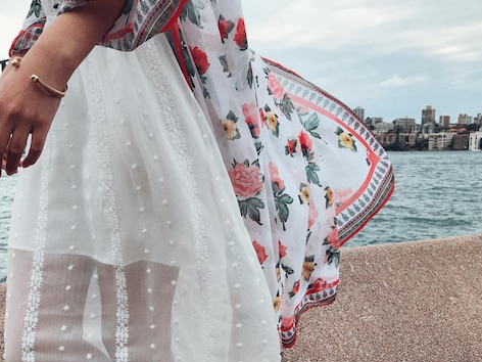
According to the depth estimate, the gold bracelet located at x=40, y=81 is 921 millimetres from the camera.
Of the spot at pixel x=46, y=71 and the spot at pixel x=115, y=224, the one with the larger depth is the spot at pixel x=115, y=224.
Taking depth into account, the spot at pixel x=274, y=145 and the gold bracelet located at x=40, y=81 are 480 millimetres apart.
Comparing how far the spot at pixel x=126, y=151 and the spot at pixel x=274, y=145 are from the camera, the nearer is the spot at pixel x=126, y=151.
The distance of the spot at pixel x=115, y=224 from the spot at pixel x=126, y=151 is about 88 millimetres.
